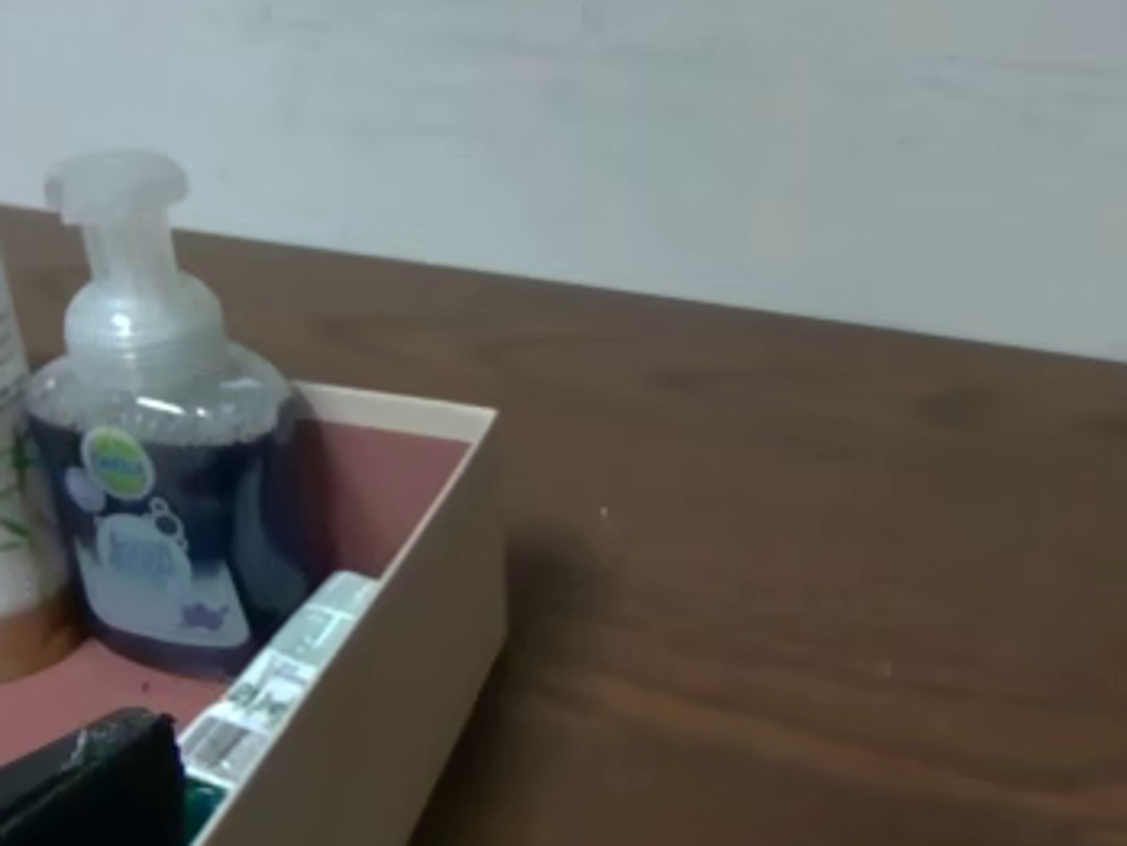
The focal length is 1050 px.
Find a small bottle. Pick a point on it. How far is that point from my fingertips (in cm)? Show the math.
Where the fingertips would meet: pixel (672, 809), depth ≈ 9.5 cm
Small bottle: pixel (163, 411), depth ≈ 29.0 cm
Forward = object depth - fingertip depth = 29.0 - 9.5 = 19.5 cm
Right of the fingertips ≈ -14.2 cm
Down from the fingertips ≈ -3.8 cm
Distance = √(forward² + right² + down²) = √(19.5² + (-14.2)² + (-3.8)²) = 24.4 cm
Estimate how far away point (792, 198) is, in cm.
58.8
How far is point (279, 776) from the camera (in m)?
0.209
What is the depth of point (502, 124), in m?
0.611
